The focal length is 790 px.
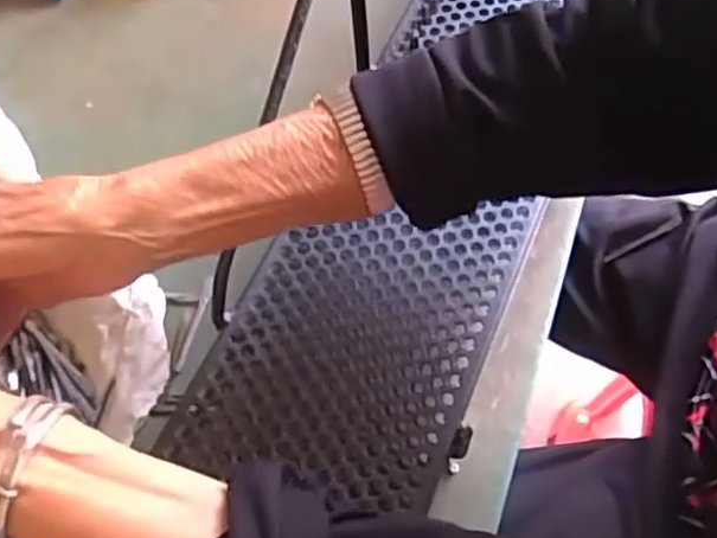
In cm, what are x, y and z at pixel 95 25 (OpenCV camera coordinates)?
(-22.2, -20.6, 66.9)

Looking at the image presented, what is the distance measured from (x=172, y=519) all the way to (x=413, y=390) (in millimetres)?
167

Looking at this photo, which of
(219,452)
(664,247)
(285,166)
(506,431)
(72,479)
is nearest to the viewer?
(72,479)

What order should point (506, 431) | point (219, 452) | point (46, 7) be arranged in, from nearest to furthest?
1. point (219, 452)
2. point (506, 431)
3. point (46, 7)

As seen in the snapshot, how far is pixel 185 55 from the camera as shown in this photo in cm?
67.1

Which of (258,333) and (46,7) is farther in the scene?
(46,7)

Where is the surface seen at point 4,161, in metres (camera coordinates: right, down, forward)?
(-0.251, -0.077, 0.571)

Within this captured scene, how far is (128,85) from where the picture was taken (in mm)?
646

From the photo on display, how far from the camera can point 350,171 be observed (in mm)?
372

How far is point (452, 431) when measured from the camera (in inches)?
17.30

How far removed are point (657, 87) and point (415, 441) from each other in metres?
0.22

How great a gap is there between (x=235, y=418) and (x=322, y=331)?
2.68 inches

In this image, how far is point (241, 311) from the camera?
0.46m

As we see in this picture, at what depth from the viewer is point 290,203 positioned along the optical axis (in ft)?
1.22

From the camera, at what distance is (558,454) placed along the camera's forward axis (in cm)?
59.7

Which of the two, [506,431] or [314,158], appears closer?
[314,158]

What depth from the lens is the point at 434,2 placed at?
555 millimetres

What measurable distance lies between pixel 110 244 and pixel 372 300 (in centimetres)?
16.4

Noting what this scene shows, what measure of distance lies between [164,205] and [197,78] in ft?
1.11

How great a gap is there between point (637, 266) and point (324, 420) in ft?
1.02

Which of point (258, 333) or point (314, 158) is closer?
point (314, 158)

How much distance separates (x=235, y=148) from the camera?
36.3 cm

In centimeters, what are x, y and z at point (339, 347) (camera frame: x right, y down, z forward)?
(-1.0, 4.5, 45.2)
